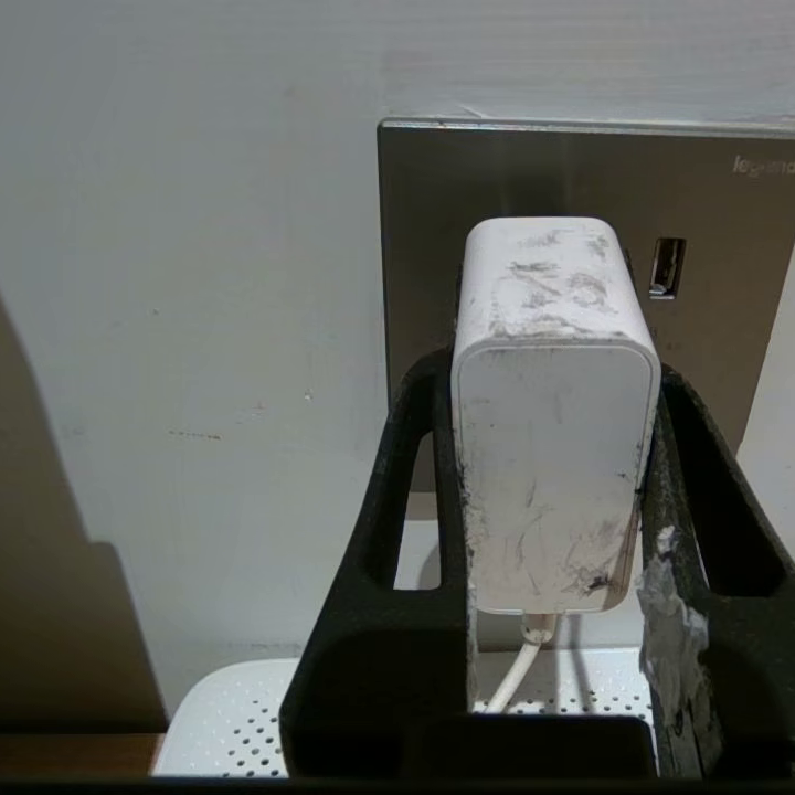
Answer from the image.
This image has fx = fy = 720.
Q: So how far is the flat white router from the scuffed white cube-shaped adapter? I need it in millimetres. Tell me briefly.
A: The distance is about 143 mm.
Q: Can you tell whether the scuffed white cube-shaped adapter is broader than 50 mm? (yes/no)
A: No.
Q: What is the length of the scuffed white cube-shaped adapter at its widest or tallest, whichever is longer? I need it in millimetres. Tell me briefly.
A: I'd put the scuffed white cube-shaped adapter at 72 mm.
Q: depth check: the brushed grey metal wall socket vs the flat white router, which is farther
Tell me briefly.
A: Farther: the flat white router
